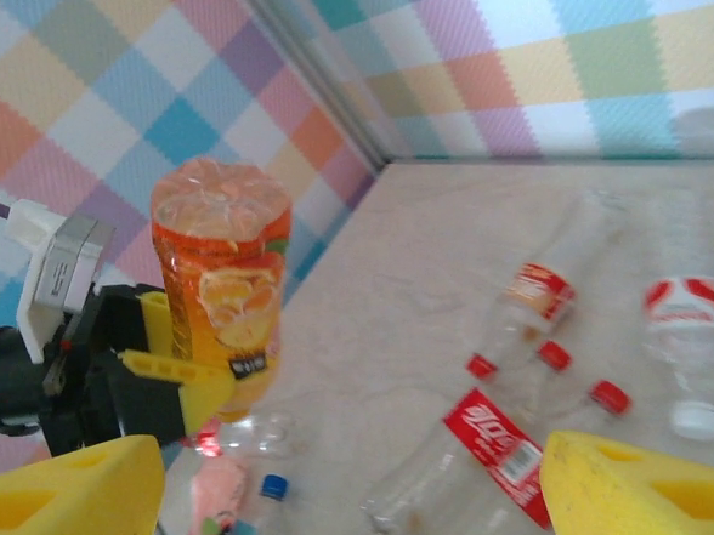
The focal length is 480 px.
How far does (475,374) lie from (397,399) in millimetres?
120

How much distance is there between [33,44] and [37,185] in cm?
17.4

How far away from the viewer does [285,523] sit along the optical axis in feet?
1.793

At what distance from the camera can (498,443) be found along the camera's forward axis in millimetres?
423

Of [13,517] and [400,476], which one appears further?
[400,476]

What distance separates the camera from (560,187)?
0.627 meters

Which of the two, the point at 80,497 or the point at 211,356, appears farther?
the point at 211,356

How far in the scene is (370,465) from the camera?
20.89 inches

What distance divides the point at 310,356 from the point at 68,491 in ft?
2.116

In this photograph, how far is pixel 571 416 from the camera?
442 mm

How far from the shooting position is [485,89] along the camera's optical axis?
2.163 ft

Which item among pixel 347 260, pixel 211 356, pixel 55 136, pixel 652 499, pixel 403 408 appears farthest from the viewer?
pixel 347 260

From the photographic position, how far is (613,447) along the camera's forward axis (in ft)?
0.271

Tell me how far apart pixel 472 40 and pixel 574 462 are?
0.622 meters

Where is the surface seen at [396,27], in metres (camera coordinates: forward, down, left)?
(0.659, -0.329, -0.054)

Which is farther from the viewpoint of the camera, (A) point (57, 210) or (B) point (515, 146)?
(B) point (515, 146)

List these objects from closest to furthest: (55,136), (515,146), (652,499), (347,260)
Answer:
1. (652,499)
2. (55,136)
3. (515,146)
4. (347,260)

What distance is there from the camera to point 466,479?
45.9 cm

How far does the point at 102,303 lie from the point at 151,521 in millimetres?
236

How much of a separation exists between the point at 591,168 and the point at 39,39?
0.719 metres

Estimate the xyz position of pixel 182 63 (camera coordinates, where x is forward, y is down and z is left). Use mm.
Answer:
(703, -303, 259)

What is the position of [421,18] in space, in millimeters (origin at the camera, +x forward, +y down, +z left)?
(622, -321, -83)

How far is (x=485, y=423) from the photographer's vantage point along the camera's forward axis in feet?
1.401
